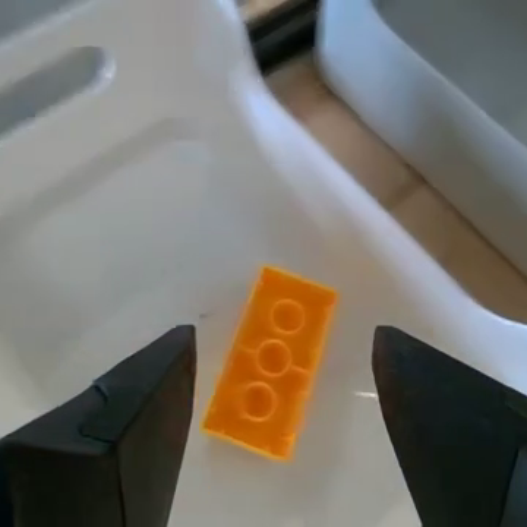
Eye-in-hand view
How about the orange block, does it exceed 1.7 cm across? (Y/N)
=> Y.
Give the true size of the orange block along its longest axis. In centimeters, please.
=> ~6 cm.
